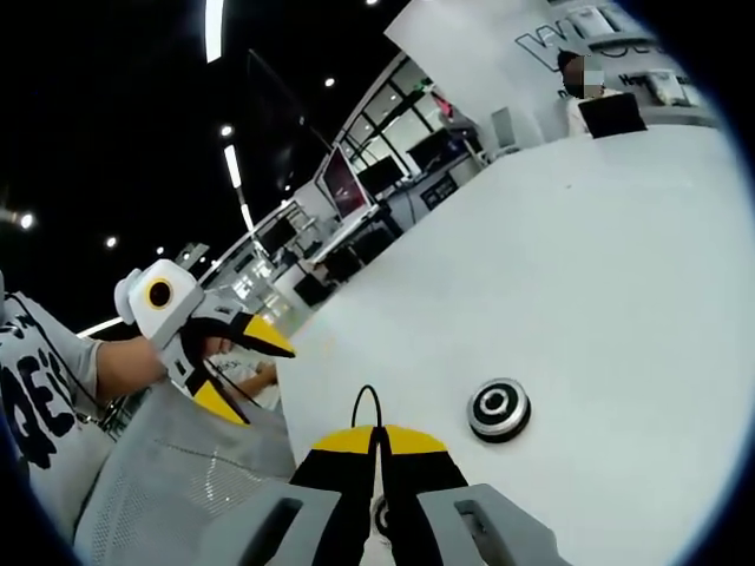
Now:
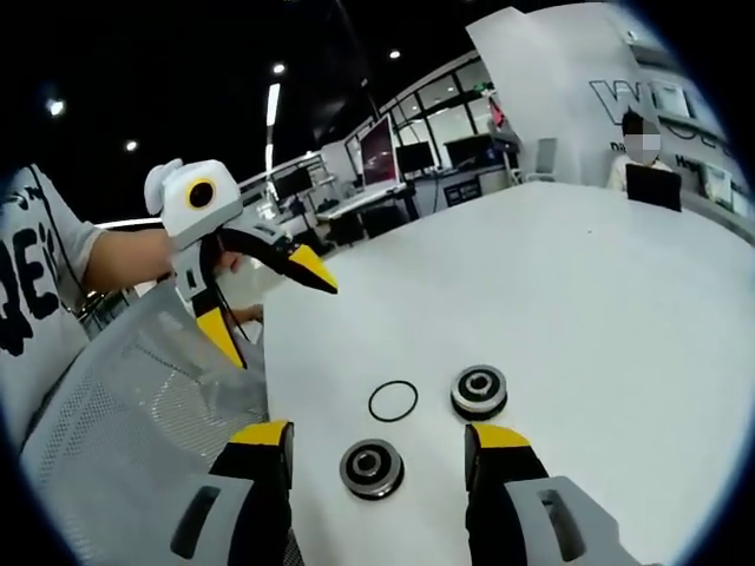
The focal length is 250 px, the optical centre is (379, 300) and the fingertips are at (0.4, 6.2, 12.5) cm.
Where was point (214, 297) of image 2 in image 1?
[204, 376]
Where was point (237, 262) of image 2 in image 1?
[224, 343]
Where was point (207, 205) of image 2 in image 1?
[168, 302]
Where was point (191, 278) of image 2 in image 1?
[181, 367]
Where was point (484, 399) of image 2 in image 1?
[503, 418]
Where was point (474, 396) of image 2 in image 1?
[492, 418]
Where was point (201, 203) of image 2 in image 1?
[163, 301]
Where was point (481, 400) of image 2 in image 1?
[501, 420]
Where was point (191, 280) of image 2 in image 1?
[181, 368]
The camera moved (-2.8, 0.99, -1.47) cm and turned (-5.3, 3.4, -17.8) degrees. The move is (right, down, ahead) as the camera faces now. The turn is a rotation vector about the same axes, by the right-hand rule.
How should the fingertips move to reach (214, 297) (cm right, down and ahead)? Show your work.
In image 1: (204, 376)
Lens distortion: too large to triangulate
Depth ≈ 15.5 cm
Right of the camera ≈ -12.2 cm
Down from the camera ≈ -0.2 cm
From the fingertips = (right, down, depth) − fingertips = (-12.2, -0.2, 15.5) − (0.4, 6.2, 12.5) = (-12.6, -6.4, 3.0) cm
Is that point where the fingertips would close? no
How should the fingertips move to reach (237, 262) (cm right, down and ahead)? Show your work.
In image 1: (224, 343)
Lens distortion: too large to triangulate
Depth ≈ 24.7 cm
Right of the camera ≈ -16.0 cm
Down from the camera ≈ -4.3 cm
From the fingertips = (right, down, depth) − fingertips = (-16.0, -4.3, 24.7) − (0.4, 6.2, 12.5) = (-16.4, -10.5, 12.2) cm
Is that point where the fingertips would close? no
